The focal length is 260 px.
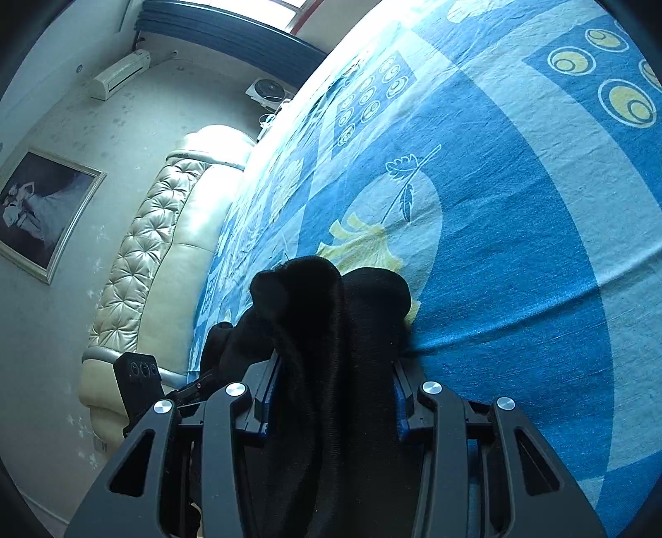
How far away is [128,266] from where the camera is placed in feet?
3.02

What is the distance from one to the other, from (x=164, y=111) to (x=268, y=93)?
99.1cm

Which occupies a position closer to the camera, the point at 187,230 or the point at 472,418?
the point at 472,418

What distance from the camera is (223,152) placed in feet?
4.41

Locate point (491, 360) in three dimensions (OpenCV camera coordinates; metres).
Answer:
(0.056, 0.030, 0.074)

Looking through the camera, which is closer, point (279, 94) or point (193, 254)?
point (193, 254)

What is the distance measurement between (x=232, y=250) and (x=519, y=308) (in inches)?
29.29

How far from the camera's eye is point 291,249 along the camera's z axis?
273 mm

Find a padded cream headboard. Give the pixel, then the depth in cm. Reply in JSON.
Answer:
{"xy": [156, 248], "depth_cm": 101.4}

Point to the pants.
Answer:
(326,313)

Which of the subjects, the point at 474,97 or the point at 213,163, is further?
the point at 213,163

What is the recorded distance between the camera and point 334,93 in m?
0.39

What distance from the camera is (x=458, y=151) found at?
0.12 meters

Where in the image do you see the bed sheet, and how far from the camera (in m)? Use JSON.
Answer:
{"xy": [517, 248], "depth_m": 0.077}

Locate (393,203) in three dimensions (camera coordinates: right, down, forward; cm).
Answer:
(3.7, -4.6, 15.0)

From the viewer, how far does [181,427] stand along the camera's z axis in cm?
5.8

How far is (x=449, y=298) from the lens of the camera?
99mm

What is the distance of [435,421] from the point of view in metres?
0.06

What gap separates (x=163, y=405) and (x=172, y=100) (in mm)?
2615

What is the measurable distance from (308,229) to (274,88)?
252.1 centimetres
